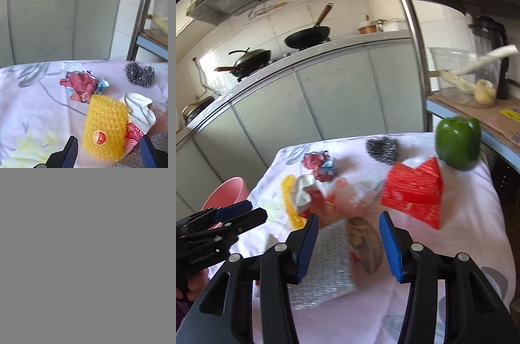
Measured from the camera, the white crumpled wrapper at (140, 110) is 15.8 cm away.
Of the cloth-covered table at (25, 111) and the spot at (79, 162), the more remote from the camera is the cloth-covered table at (25, 111).
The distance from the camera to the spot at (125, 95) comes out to 17.5 cm.
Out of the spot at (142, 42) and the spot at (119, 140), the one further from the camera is the spot at (142, 42).
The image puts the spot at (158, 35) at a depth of 51.7 cm.
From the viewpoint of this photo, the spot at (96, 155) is 17.8 cm away.
